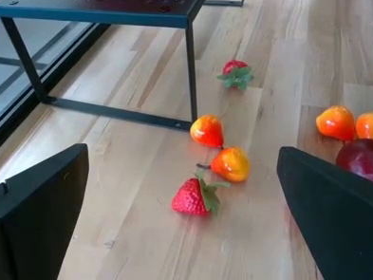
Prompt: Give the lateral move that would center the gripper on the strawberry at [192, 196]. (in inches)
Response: 0.7 inches right

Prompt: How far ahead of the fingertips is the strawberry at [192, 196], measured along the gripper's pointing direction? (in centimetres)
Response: around 11.9 centimetres

